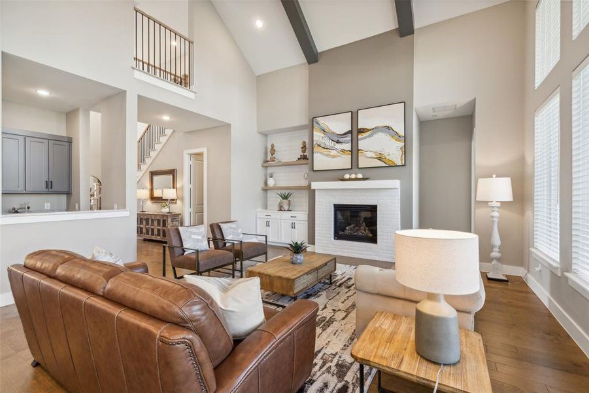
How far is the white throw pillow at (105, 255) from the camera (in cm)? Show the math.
Edges: (92, 252), (123, 263)
True span ≈ 26.7 cm
Apparent span = √((123 − 92)² + (263 − 252)²) = 33 px
Focal length ≈ 270 px
Depth = focal length × true span / apparent span = 270 × 26.7 / 33 = 218.5 cm
